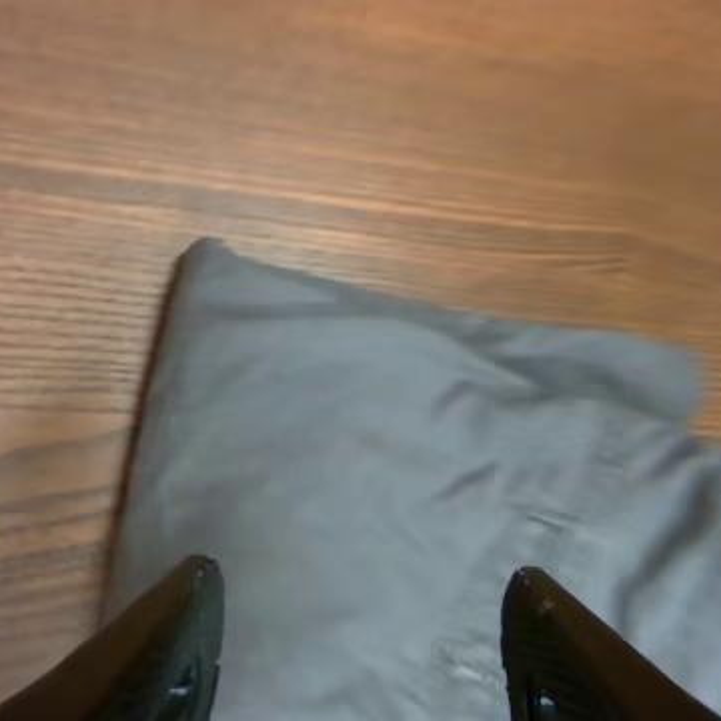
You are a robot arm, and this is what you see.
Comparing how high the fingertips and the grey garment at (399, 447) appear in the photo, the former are lower.
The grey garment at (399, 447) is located 0.178 m from the end effector's fingertips.
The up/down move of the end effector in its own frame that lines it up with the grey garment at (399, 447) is 0.080 m down.
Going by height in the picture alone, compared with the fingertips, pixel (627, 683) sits lower.
